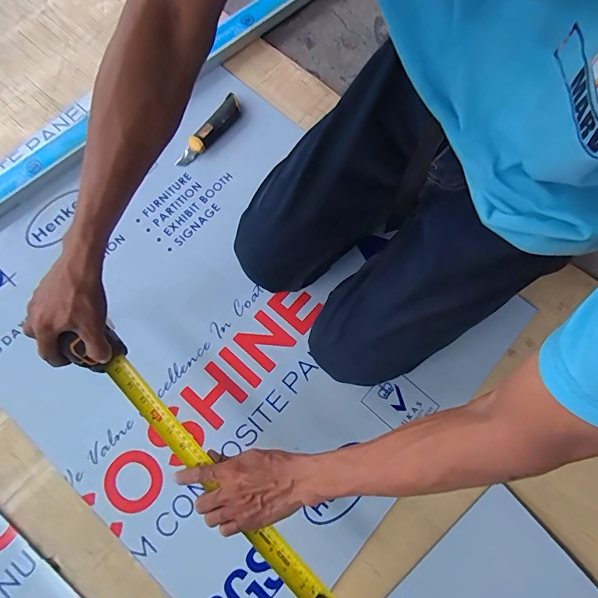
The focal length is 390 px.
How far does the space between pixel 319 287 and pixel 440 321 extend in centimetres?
22.8

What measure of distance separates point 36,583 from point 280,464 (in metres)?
0.387

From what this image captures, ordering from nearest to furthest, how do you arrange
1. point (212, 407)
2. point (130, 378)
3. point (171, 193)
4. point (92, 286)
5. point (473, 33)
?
point (473, 33), point (92, 286), point (130, 378), point (212, 407), point (171, 193)

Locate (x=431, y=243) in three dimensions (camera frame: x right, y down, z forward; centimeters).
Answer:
(14.5, -6.1, 42.5)

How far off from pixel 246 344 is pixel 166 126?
1.106 feet

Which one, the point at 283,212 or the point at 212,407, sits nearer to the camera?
the point at 283,212

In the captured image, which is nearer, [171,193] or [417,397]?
[417,397]

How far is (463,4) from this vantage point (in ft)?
0.873

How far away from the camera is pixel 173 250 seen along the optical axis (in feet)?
2.123

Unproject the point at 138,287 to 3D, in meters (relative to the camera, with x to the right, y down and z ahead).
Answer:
(-0.261, -0.019, 0.633)

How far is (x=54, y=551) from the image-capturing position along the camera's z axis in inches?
20.84

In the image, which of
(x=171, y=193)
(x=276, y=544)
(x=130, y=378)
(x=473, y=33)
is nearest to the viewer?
(x=473, y=33)

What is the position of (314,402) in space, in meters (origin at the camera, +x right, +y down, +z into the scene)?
(0.023, 0.155, 0.587)

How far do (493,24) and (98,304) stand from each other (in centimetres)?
42.2

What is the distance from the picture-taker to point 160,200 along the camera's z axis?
2.184ft

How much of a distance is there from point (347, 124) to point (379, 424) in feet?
1.359

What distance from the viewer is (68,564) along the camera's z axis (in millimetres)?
527

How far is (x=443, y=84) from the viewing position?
32.5 centimetres

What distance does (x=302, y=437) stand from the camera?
0.571 m

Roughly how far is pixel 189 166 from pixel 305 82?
27.3cm

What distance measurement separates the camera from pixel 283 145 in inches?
27.92

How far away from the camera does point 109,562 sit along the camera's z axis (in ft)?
1.738

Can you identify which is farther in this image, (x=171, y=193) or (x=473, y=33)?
(x=171, y=193)
